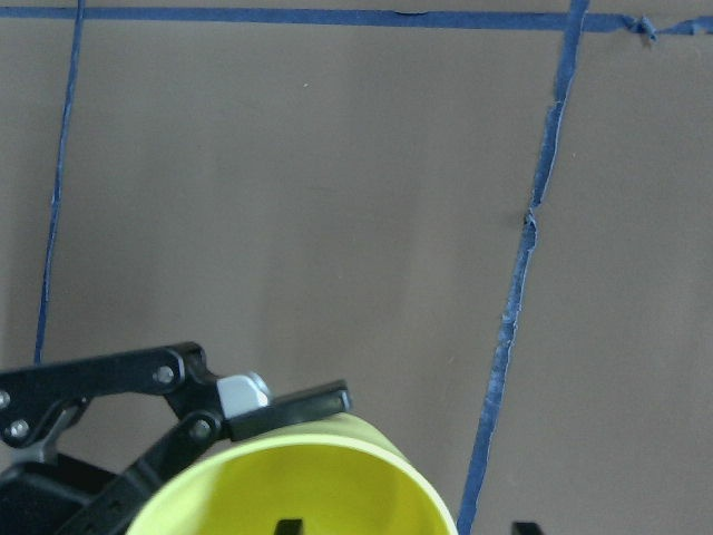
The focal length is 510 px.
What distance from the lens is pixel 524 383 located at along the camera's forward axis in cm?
30.2

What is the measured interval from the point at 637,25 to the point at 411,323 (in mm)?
209

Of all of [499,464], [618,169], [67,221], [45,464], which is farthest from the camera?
[67,221]

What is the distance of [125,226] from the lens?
0.424m

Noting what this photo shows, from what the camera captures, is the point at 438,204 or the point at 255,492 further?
the point at 438,204

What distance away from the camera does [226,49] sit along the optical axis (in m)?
0.380

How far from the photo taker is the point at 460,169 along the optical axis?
31.4cm

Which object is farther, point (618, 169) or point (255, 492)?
point (618, 169)

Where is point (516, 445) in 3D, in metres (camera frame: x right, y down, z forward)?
(0.094, 0.106, 0.305)

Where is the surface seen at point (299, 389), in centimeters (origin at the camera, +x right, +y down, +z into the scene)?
(-4.1, 8.7, 36.2)

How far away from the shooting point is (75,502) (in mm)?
150

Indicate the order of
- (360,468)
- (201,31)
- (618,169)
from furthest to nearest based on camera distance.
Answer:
(201,31)
(618,169)
(360,468)

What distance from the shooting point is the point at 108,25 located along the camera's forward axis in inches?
16.77

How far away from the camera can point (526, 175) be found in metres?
0.299

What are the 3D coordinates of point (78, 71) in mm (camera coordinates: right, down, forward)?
(-240, -166, 441)

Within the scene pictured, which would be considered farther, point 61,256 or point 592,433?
point 61,256

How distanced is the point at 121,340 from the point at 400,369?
244mm

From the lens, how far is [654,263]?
0.901 ft

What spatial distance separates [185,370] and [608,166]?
243mm

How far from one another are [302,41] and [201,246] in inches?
6.56

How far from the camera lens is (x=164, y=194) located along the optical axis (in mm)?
407

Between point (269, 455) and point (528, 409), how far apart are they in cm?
17.8

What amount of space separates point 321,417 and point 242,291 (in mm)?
235
